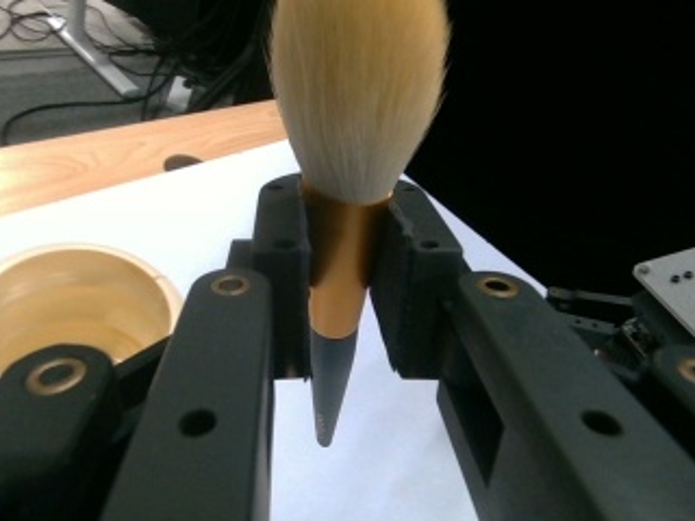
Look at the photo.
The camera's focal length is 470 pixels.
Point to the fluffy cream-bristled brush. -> (344,218)
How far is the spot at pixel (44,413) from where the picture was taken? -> 5.2cm
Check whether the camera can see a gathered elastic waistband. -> no
